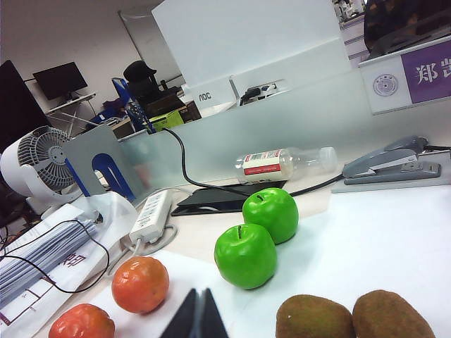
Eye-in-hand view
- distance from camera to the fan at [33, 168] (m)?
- 0.92 metres or so.
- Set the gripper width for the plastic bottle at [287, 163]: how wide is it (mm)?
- 61 millimetres wide.
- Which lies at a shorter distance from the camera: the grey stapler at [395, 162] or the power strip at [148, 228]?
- Should be the grey stapler.
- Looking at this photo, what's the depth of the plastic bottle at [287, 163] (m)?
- Close to 0.62 metres.
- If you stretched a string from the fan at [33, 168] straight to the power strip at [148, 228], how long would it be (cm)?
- Roughly 51 centimetres in a straight line.
